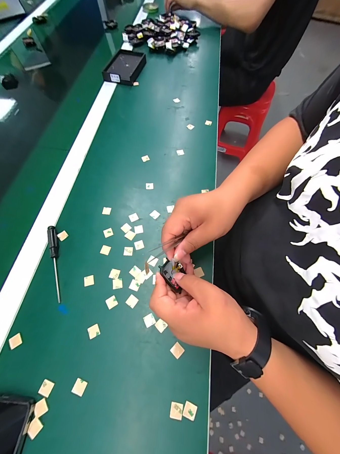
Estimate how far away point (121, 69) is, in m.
0.51
